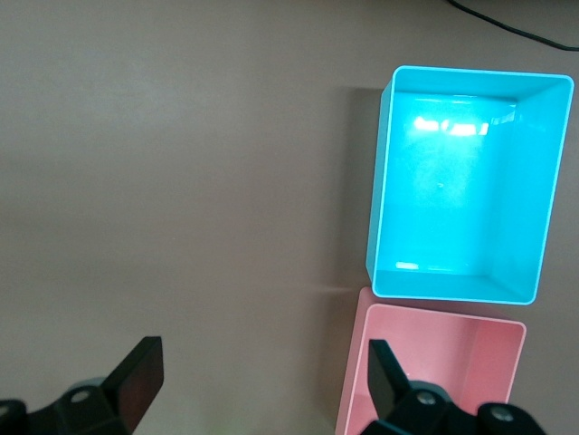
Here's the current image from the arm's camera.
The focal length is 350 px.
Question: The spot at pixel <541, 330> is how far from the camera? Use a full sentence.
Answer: The range from the camera to the spot at pixel <541, 330> is 0.586 meters.

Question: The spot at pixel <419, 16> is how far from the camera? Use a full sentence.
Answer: The spot at pixel <419, 16> has a depth from the camera of 0.504 meters.

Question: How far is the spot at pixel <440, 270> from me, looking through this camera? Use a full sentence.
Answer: From the lens, the spot at pixel <440, 270> is about 0.574 meters away.

